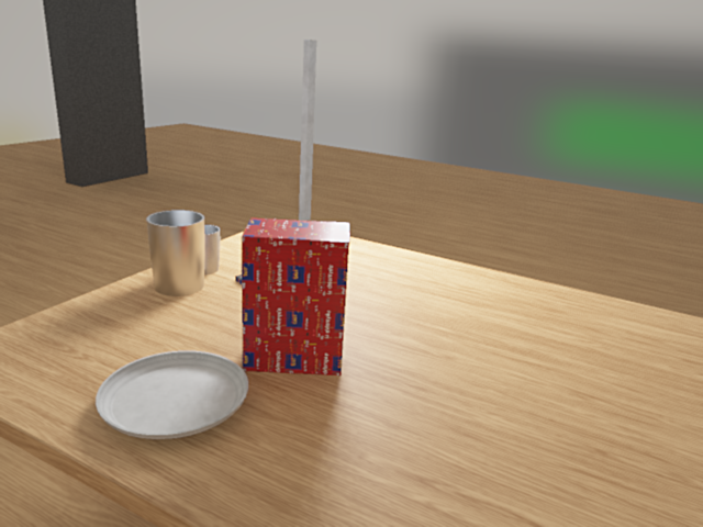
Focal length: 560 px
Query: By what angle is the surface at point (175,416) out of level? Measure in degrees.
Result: 0°
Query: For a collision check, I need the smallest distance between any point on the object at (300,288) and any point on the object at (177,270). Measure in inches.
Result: 8 in
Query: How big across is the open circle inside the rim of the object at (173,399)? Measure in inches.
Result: 7 in
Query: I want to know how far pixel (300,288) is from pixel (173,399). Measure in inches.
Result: 8 in
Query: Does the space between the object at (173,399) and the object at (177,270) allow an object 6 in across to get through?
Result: Yes
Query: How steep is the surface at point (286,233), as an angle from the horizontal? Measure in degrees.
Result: 1°
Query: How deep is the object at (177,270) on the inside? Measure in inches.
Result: 5 in
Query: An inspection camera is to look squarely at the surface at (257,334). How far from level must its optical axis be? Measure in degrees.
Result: 0°
